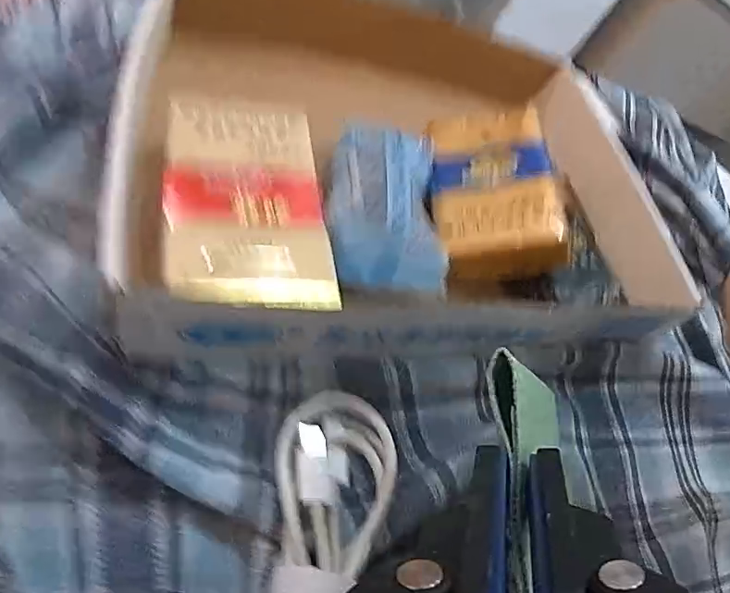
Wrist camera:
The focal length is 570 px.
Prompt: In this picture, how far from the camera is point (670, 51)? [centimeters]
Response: Its depth is about 123.3 centimeters.

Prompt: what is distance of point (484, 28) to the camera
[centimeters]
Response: About 119.4 centimeters.

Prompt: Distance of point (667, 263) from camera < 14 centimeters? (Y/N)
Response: N.

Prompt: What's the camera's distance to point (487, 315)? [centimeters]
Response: 18.7 centimeters, roughly.

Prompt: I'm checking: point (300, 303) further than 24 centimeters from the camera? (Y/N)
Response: N.

